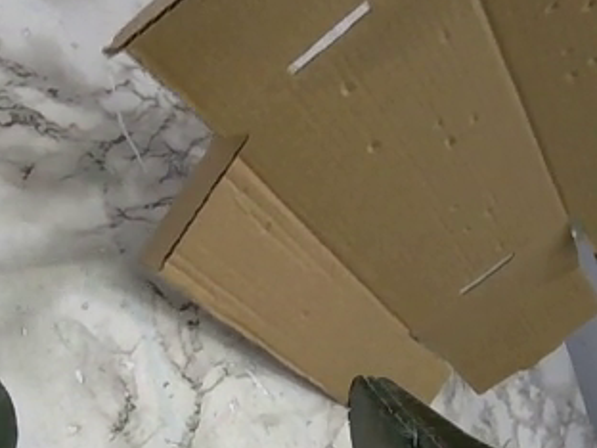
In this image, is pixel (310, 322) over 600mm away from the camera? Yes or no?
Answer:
No
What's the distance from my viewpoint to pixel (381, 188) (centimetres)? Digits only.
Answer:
29.3
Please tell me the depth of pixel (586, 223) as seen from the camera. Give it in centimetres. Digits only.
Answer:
36.8
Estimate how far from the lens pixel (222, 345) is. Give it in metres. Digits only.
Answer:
0.292
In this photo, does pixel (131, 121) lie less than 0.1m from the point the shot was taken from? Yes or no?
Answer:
No
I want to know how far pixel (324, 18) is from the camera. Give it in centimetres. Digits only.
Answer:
22.8
